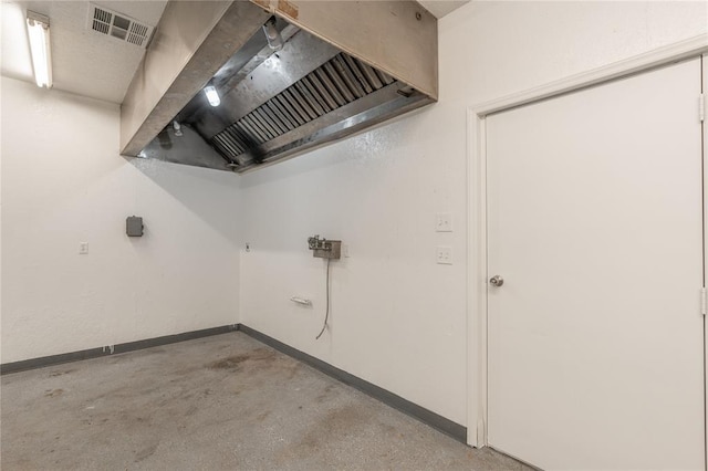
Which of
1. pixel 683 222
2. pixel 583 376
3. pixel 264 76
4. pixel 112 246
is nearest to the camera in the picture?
pixel 683 222

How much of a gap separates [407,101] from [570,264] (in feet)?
4.51

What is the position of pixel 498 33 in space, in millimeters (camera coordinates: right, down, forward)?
(819, -1146, 1821)

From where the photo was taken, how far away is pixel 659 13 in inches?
52.7

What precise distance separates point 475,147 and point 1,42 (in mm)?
3517

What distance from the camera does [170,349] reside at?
140 inches

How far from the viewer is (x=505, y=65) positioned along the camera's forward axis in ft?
5.90

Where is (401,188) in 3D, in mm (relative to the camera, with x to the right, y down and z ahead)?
(336, -336, 2293)

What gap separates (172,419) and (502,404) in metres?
2.13

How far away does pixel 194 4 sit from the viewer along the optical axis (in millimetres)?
1670

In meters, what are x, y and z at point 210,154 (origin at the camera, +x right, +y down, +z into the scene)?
(-1.82, -1.03, 4.07)

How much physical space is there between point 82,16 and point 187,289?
2.78 metres

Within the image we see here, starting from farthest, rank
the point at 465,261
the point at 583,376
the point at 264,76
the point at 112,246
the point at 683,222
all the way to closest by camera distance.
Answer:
the point at 112,246 → the point at 264,76 → the point at 465,261 → the point at 583,376 → the point at 683,222

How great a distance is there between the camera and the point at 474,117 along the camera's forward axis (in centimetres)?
190

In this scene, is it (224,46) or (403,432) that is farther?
(403,432)

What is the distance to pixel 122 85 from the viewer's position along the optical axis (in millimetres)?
3100

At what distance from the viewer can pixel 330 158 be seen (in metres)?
2.89

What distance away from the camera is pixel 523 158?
1752 mm

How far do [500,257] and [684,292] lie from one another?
74 centimetres

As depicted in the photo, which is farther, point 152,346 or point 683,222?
point 152,346

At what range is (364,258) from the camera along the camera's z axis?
2588 mm

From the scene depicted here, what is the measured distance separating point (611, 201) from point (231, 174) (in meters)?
4.06

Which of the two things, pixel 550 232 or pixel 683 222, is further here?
pixel 550 232
